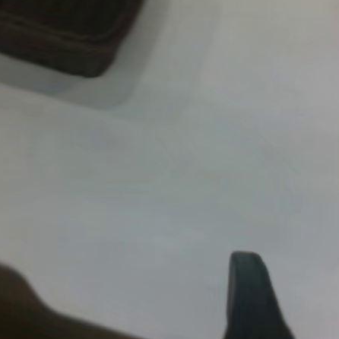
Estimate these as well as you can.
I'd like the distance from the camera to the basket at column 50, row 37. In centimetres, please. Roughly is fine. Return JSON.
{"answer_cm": 42}
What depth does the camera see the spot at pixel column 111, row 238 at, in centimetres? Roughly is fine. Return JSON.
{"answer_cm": 44}
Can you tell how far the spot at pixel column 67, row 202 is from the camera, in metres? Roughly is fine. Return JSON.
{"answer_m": 0.45}
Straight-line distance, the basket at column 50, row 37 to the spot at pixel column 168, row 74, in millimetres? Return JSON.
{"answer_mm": 156}
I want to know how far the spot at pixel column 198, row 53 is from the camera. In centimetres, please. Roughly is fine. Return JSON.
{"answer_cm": 55}
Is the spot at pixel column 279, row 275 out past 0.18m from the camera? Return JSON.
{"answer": true}
